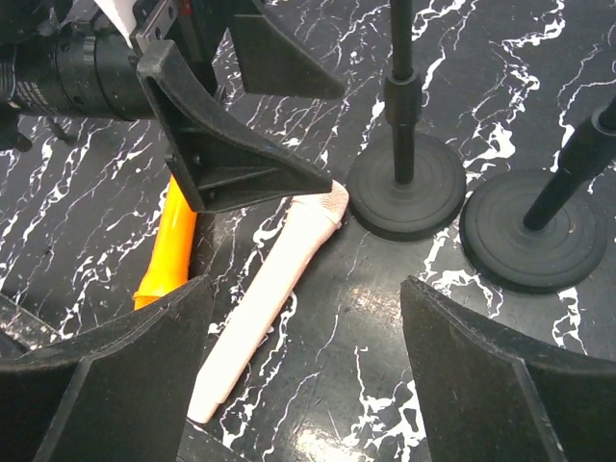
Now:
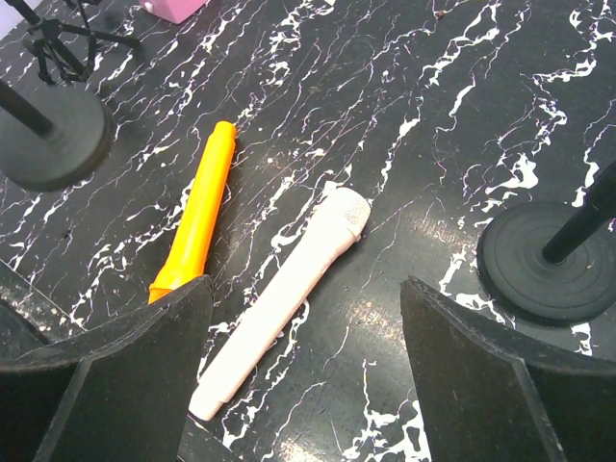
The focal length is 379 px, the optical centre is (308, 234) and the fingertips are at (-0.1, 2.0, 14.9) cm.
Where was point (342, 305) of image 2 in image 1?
[329, 294]
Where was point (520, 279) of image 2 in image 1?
[503, 250]
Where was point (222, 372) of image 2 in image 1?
[216, 372]
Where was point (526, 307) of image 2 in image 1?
[512, 278]
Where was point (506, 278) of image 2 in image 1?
[490, 251]
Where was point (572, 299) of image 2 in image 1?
[556, 266]
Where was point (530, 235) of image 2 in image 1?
[511, 205]
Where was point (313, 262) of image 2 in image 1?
[295, 255]
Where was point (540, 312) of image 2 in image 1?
[525, 281]
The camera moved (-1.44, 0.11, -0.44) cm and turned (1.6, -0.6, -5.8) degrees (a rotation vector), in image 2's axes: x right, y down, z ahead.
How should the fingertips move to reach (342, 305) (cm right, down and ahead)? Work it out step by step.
Same point in image 1: (329, 294)
Lens distortion: small
With the camera's turn undone = (329, 294) rotated by (-1.6, 0.6, 5.8) degrees = (326, 307)
Parallax in x = 326 - 342 = -16 px
Pixels from centre = 326 - 308 = 18 px
Depth = (focal length * move right - pixels from centre * move ahead) / parallax = (379 * (-1.44) - 18 * (-0.44)) / (-16) = (-545.76 - (-7.92)) / (-16) = -537.84 / (-16) = 33.6 cm
Right of the camera = (x - centre x) * depth / focal length = (342 - 308) * 33.6 / 379 = 3.0 cm
Down from the camera = (y - centre y) * depth / focal length = (305 - 234) * 33.6 / 379 = 6.3 cm
Offset = (right, down, depth) - fingertips = (3.0, 6.3, 33.6) - (-0.1, 2.0, 14.9) = (3.1, 4.3, 18.7) cm
Would closing now pinch that exact spot? no
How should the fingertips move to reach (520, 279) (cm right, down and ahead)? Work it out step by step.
Same point in image 1: (503, 250)
Lens distortion: small
With the camera's turn undone = (503, 250) rotated by (-1.6, 0.6, 5.8) degrees = (505, 281)
Parallax in x = 505 - 520 = -15 px
Pixels from centre = 505 - 308 = 197 px
Depth = (focal length * move right - pixels from centre * move ahead) / parallax = (379 * (-1.44) - 197 * (-0.44)) / (-15) = (-545.76 - (-86.68)) / (-15) = -459.08 / (-15) = 30.6 cm
Right of the camera ~ 17.3 cm
Down from the camera ~ 3.7 cm
Offset = (right, down, depth) - fingertips = (17.3, 3.7, 30.6) - (-0.1, 2.0, 14.9) = (17.4, 1.7, 15.7) cm
Would closing now pinch that exact spot? no
